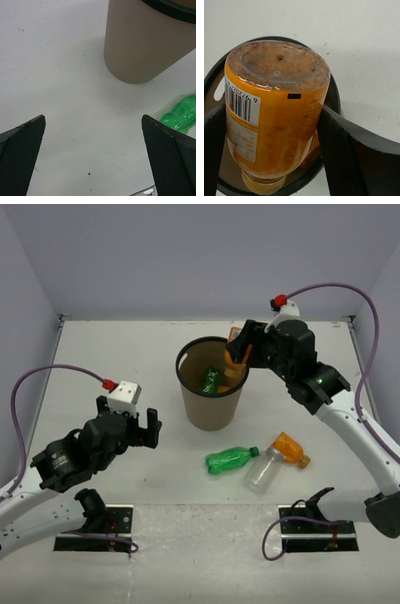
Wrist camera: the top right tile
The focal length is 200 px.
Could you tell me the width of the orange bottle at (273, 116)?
5.6 centimeters
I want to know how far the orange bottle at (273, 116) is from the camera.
10.5 centimeters
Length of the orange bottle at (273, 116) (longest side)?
10.7 centimeters
